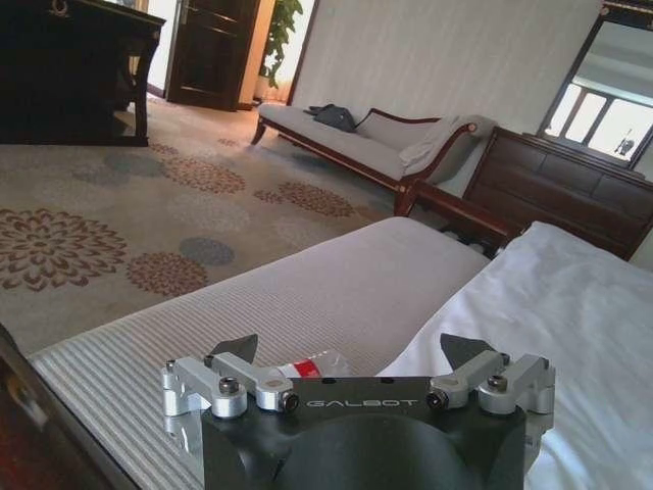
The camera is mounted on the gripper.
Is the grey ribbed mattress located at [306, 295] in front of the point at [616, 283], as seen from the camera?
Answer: yes
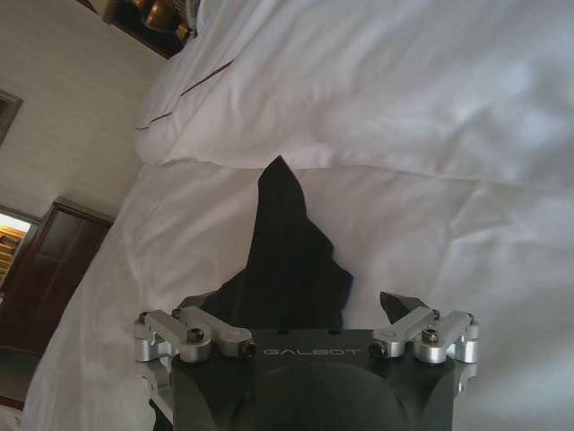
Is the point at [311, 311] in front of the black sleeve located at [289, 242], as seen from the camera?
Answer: yes
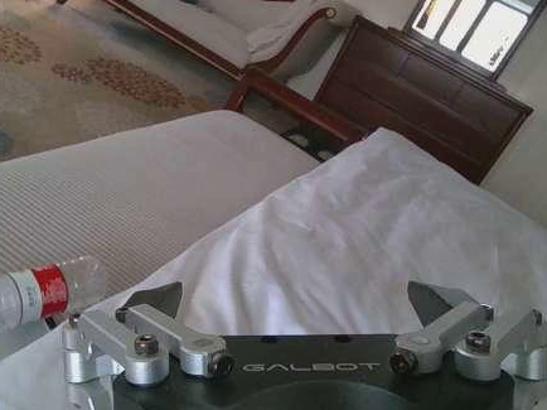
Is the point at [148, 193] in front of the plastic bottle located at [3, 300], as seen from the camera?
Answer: no
